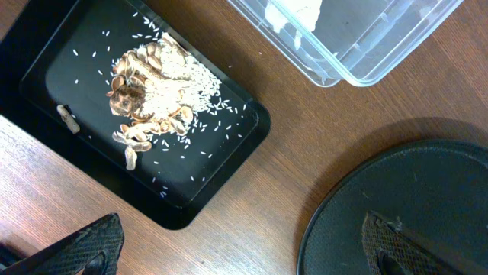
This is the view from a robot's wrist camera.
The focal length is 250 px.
Query: Operator question: how far should I jog the arm left/right and up/down to center on the black tray located at (58,27) in cm?
Result: left by 21.5cm, up by 6.2cm
